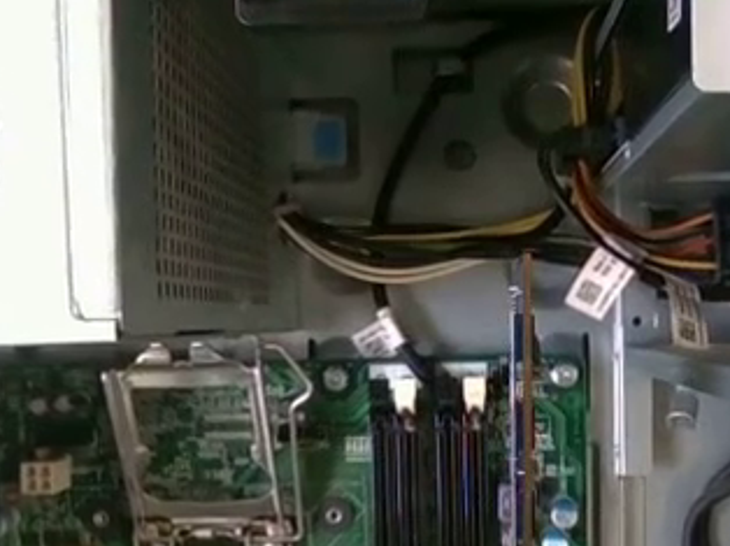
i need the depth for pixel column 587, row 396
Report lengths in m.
Its depth is about 0.285 m.
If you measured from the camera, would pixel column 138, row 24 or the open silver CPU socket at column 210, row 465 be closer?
Looks like pixel column 138, row 24.
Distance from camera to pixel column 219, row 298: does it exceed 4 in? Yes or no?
yes
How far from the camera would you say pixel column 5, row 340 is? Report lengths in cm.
Somewhere near 15.4 cm.
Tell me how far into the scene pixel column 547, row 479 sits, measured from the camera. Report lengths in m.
About 0.282 m from the camera.
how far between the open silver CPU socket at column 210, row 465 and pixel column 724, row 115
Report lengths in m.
0.198 m or so.
